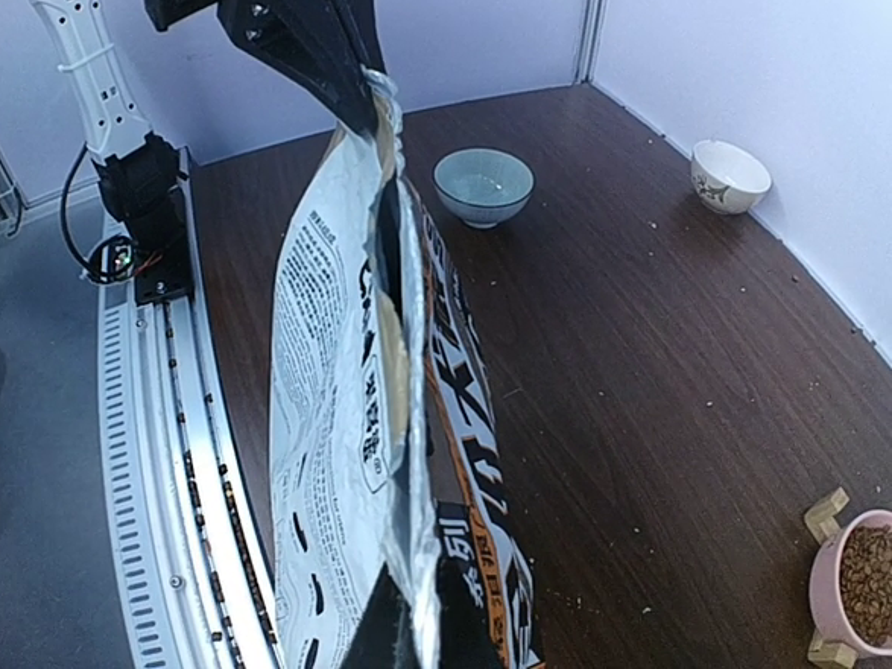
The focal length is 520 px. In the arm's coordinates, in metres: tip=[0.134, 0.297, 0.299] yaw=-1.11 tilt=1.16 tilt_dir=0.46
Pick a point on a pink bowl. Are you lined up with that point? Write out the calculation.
Pink bowl: pixel (833, 554)
Going straight down, the gripper lands at: (422, 577)
Gap right in the picture ≈ 0.330 m
Gap up in the picture ≈ 0.018 m
Picture right, in the arm's axes = (cos(yaw), sin(yaw)) = (cos(-1.11), sin(-1.11)) = (0.445, -0.896)
Picture up, in the arm's axes = (-sin(yaw), cos(yaw)) = (0.896, 0.445)
Move = gap right × picture right + gap up × picture up = 0.330 × (0.445, -0.896) + 0.018 × (0.896, 0.445) = (0.163, -0.288) m
New position = tip + move = (0.134, 0.297) + (0.163, -0.288) = (0.297, 0.009) m
Distance to move = √(0.163² + (-0.288)²) = 0.331 m
Lined up (within 0.02 m)? 0.331 ≥ 0.02, so no
